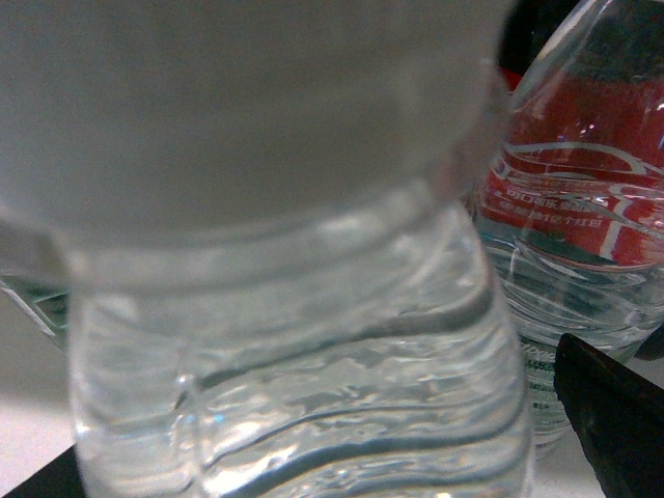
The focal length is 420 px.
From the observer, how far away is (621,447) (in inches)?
3.04

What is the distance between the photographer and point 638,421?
75 millimetres

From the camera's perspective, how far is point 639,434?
7.4 cm

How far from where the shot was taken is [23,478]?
20.3 cm

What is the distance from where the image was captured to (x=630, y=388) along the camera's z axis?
0.258 ft

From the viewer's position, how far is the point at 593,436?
8.5cm
